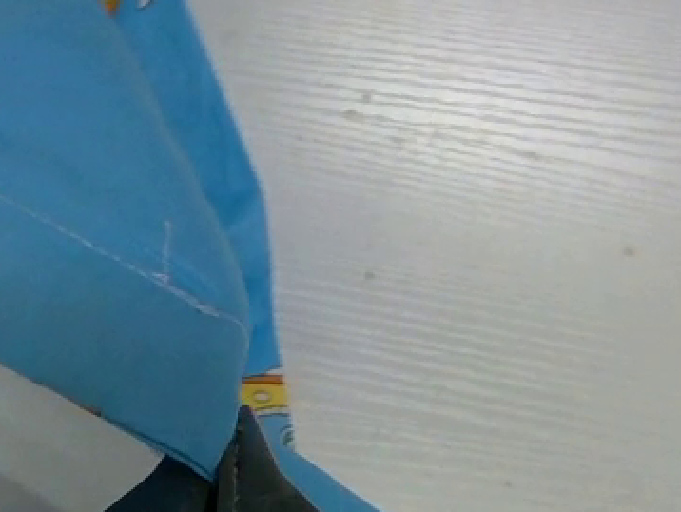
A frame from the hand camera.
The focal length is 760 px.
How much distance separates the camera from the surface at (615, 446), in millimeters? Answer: 263
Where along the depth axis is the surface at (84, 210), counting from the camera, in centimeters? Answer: 23.6
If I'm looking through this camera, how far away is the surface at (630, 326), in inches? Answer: 10.4
